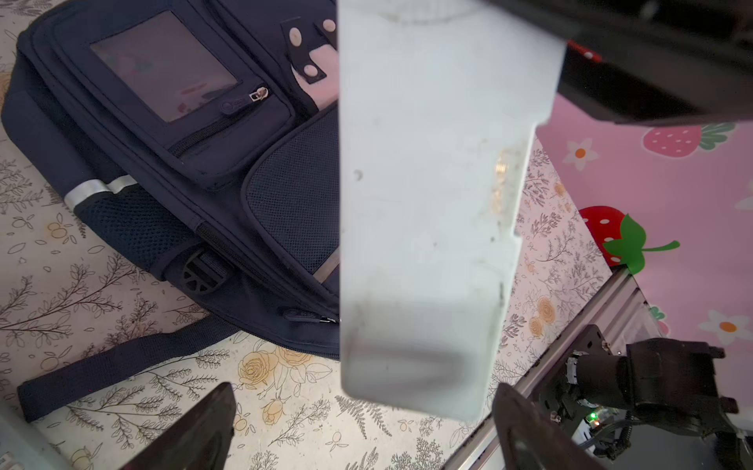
Input: The dark strap: how far in front of the fingers, along the direction the hand points?
Output: About 7.8 centimeters
Input: How far is the dark strap laterally from where the fingertips are?
Output: 18.6 centimeters left
